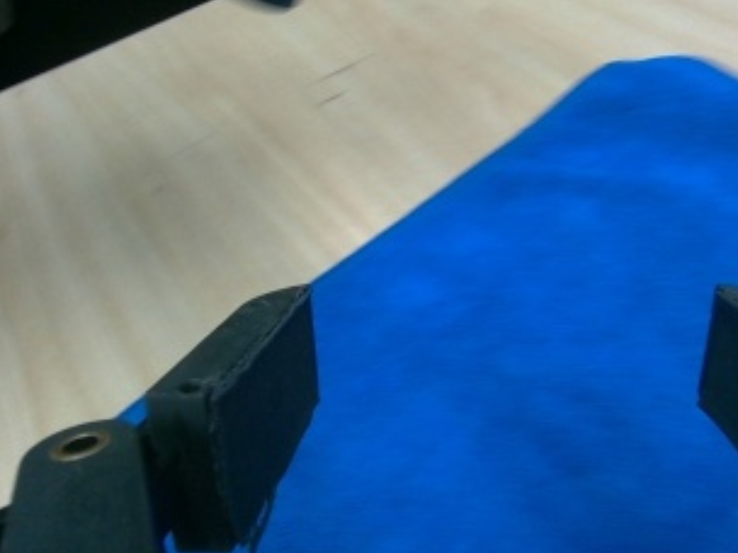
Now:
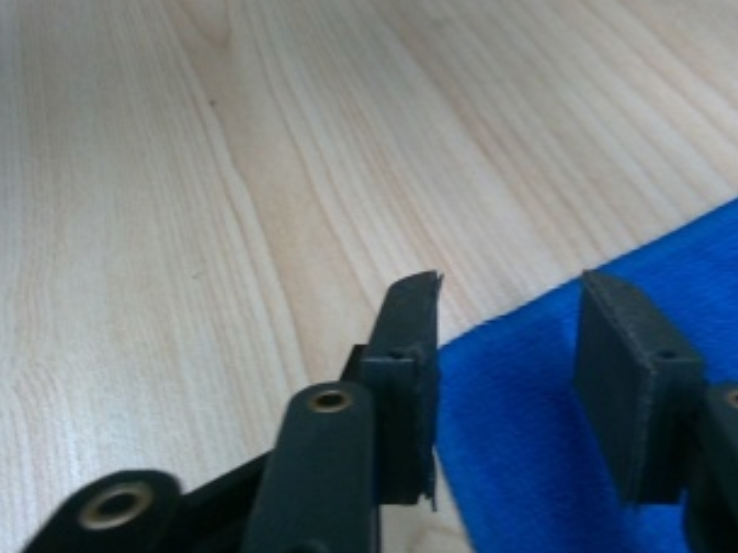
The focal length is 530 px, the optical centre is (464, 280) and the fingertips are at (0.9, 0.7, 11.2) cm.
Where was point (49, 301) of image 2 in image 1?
out of view
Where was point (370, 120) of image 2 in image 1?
[101, 271]
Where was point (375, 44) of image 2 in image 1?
[109, 216]
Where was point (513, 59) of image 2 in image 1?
[210, 216]
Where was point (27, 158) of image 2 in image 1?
out of view
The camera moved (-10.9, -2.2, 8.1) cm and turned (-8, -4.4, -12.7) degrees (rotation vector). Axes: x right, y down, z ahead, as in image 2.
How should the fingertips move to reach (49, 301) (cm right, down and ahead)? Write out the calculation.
Same point in image 1: out of view, so can't triangulate
Depth ≈ 14.1 cm
Right of the camera ≈ -11.2 cm
Down from the camera ≈ 0.6 cm
Offset = (right, down, depth) − fingertips = (-11.2, 0.6, 14.1) − (0.9, 0.7, 11.2) = (-12.1, -0.1, 2.9) cm
Between the fingers? no
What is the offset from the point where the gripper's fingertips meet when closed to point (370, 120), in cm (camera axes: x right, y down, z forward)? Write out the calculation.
Same point in image 1: (101, 271)
Lens distortion: small
Without the rotation = (101, 271) rotated by (8, 4.4, 12.7) degrees = (169, 125)
Disparity in x = 169 − 370 = -201 px
Pixels from centre = 169 − 464 = -295 px
Depth = (focal length × move right − pixels from centre × move ahead) ÷ disparity = (530 × (-10.9) − (-295) × 8.1) ÷ (-201) = (-5777 − (-2389.5)) ÷ (-201) = -3387.5 ÷ (-201) = 16.9 cm
Right of the camera = (x − centre x) × depth ÷ focal length = (370 − 464) × 16.9 ÷ 530 = -3.0 cm
Down from the camera = (y − centre y) × depth ÷ focal length = (120 − 280) × 16.9 ÷ 530 = -5.1 cm
Offset = (right, down, depth) − fingertips = (-3.0, -5.1, 16.9) − (0.9, 0.7, 11.2) = (-3.9, -5.8, 5.7) cm
Between the fingers? no
